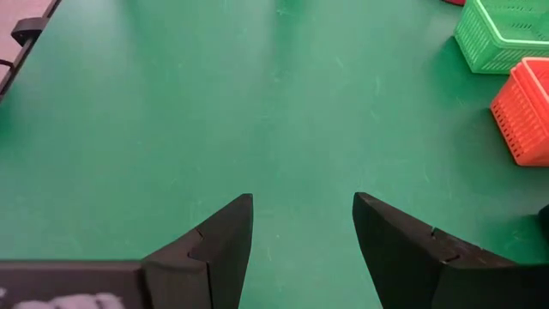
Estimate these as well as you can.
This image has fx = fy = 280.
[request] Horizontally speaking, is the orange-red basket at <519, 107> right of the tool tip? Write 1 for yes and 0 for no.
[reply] 1
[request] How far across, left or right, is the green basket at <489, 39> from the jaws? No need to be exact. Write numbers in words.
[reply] Right: twenty-six centimetres.
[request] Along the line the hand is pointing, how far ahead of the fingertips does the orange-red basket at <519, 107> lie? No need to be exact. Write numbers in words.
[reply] Twenty-one centimetres.
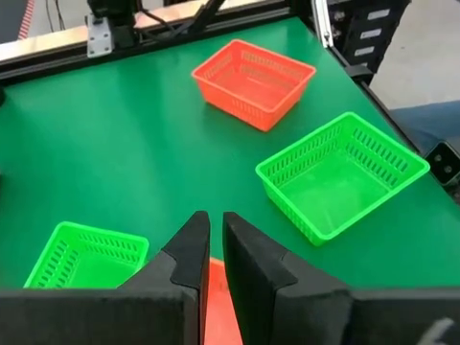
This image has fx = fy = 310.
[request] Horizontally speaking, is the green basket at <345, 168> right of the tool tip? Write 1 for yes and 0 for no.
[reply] 1
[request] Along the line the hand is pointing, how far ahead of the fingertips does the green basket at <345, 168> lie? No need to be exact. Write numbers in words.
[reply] Thirty centimetres.
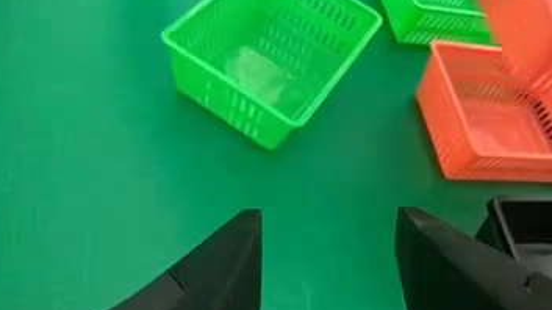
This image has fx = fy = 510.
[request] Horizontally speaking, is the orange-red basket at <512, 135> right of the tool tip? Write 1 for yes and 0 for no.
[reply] 1
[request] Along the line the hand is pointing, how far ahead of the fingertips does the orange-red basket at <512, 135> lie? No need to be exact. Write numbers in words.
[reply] Thirty-three centimetres.
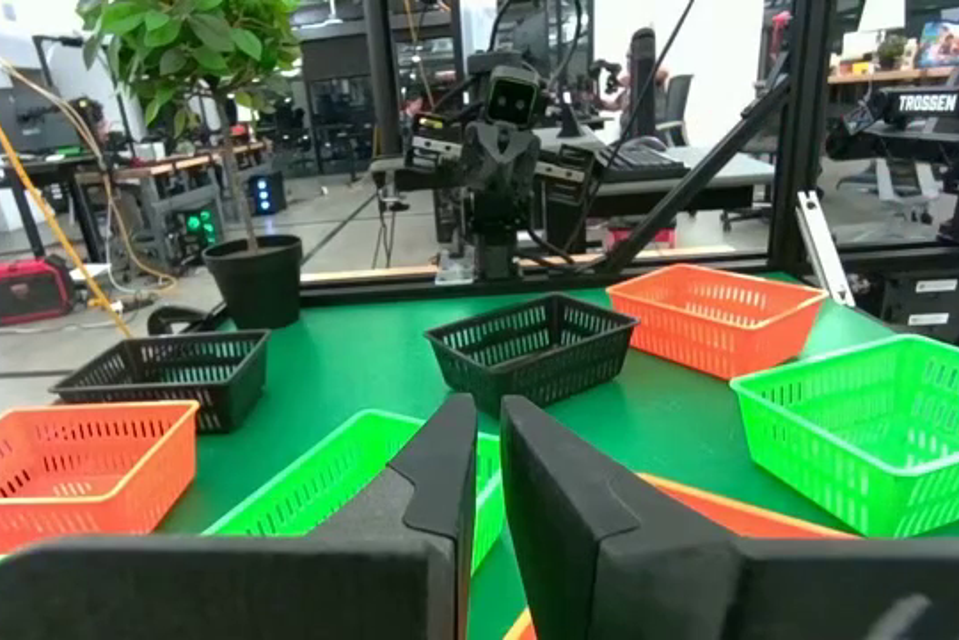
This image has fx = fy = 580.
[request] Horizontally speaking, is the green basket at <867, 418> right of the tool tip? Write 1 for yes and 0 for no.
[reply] 1
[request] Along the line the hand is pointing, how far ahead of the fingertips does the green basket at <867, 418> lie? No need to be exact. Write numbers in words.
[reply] Twenty-six centimetres.
